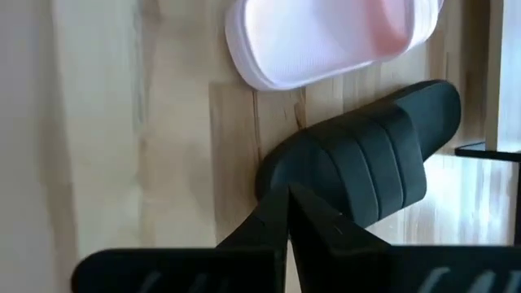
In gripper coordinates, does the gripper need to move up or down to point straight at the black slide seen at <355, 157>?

It's down.

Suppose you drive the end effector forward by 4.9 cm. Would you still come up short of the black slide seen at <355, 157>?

yes

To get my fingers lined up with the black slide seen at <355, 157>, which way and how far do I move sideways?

From here, 5.7 cm right.

